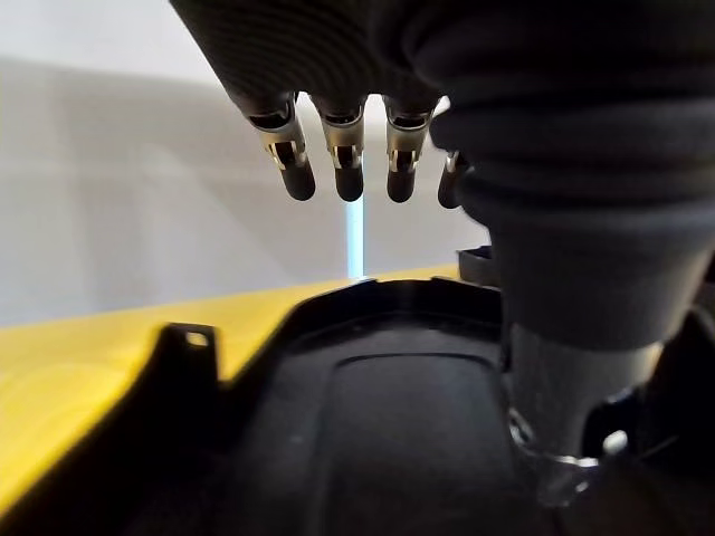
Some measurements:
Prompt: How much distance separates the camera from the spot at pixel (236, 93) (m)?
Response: Roughly 0.096 m

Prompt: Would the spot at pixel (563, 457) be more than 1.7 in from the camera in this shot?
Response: Yes

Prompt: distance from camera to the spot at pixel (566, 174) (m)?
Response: Roughly 0.053 m

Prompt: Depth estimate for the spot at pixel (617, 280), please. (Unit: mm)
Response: Roughly 59 mm

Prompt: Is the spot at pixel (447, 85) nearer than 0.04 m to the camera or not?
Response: No

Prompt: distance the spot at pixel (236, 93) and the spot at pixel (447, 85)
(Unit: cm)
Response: Roughly 6.4 cm

